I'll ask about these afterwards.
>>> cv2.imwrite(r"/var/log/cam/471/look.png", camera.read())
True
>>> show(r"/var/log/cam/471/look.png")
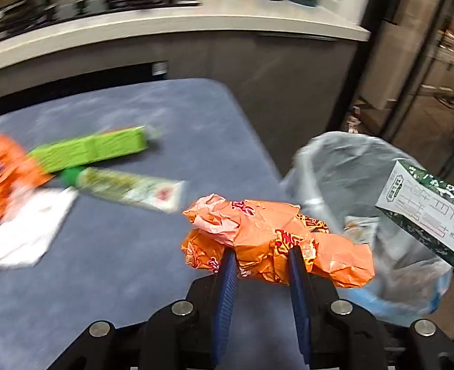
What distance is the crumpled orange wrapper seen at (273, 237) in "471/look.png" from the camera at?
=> 4.6 in.
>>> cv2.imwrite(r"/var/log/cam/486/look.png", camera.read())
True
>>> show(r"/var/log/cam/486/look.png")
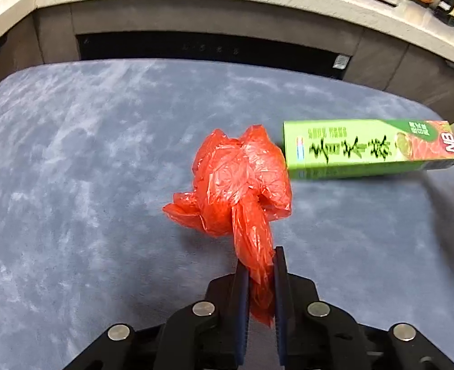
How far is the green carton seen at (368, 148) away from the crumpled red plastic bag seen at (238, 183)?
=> 4.8 in.
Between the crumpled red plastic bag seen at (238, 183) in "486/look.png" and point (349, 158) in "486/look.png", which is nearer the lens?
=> The crumpled red plastic bag seen at (238, 183) in "486/look.png".
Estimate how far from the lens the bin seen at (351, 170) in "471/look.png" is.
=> 16.9 in.
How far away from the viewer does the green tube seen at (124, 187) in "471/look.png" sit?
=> 11.1 in.
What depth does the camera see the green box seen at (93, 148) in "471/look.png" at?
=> 11.4 in.
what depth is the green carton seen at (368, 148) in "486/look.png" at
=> 7.4 in.
